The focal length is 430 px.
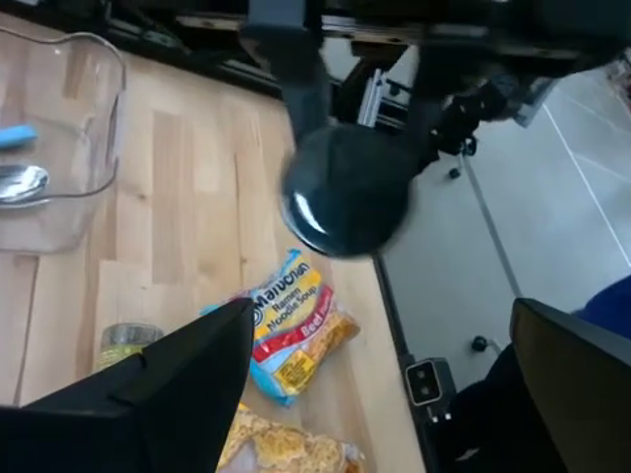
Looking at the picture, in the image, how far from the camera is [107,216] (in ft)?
1.363

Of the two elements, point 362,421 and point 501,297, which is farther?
point 501,297

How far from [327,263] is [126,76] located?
0.320 meters

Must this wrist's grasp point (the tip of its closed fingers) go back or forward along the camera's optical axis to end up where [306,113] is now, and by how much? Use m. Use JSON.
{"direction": "forward", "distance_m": 0.059}

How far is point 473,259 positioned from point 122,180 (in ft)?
6.636

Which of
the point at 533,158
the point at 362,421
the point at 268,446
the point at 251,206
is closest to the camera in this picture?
the point at 268,446

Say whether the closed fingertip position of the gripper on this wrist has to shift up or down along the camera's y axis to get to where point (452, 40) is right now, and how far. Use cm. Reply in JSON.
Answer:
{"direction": "up", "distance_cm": 9.4}

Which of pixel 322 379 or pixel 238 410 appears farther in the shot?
pixel 322 379

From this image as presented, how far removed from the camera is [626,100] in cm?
485.2

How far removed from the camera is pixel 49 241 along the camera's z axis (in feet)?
1.241

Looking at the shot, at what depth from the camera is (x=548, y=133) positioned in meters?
3.672

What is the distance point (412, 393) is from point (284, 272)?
201 mm

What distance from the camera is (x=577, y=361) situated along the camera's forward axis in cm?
7.7

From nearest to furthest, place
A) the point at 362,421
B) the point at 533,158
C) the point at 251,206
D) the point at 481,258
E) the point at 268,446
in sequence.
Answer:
the point at 268,446
the point at 362,421
the point at 251,206
the point at 481,258
the point at 533,158

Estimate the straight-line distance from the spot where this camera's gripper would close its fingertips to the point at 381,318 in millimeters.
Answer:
424

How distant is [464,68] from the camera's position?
0.152 meters

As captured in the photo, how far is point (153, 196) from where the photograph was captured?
45.0cm

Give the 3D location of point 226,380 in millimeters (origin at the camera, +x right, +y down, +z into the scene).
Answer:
(-18, 30, 89)

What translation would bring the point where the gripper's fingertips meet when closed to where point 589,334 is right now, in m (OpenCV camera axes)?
(0.035, -0.001, -0.029)

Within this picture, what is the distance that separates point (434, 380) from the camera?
0.452 meters

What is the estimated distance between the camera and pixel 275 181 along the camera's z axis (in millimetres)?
546

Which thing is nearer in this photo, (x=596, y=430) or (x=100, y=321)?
(x=596, y=430)

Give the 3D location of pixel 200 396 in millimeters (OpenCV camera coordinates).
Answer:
(-21, 29, 78)

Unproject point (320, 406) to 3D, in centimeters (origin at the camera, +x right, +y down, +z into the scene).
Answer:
(0.5, 17.0, 42.4)

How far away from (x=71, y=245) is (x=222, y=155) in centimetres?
20.1

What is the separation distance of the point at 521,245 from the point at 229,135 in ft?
7.810

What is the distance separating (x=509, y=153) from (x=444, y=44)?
3232mm
